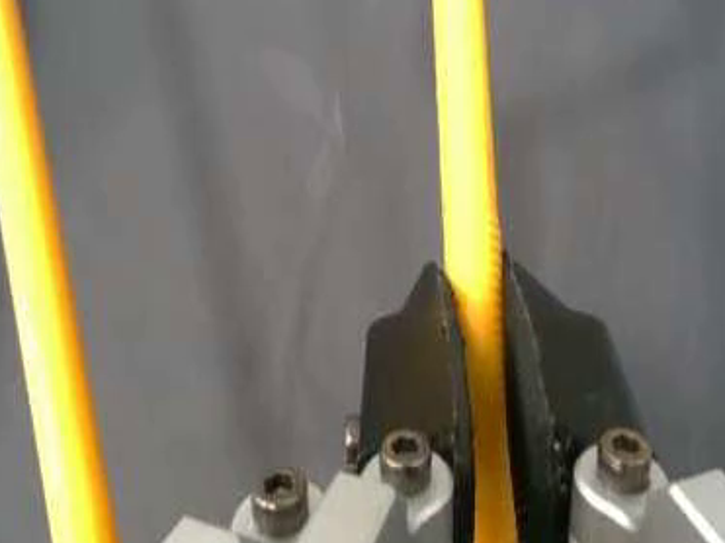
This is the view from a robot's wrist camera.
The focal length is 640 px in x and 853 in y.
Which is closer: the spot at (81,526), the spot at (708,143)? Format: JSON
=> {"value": "spot at (81,526)"}
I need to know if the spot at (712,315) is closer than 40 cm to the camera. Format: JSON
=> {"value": true}
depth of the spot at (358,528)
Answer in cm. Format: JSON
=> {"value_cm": 7.6}
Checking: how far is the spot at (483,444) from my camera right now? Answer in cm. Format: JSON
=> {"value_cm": 12.4}
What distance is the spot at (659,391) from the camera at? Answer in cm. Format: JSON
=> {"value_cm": 22.1}
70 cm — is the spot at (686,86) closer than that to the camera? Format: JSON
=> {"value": true}
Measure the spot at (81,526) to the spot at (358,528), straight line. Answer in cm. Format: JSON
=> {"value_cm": 6.9}
